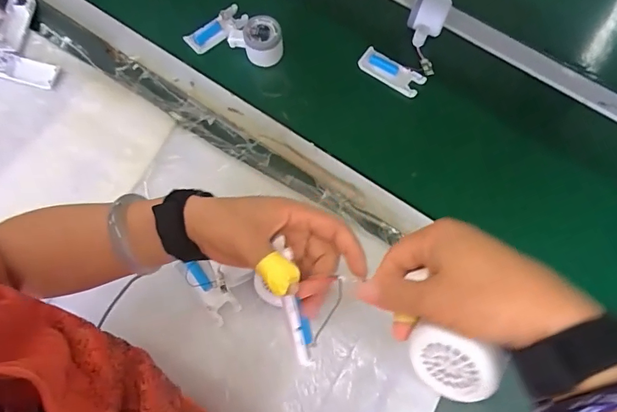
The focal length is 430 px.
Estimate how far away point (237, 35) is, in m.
0.65
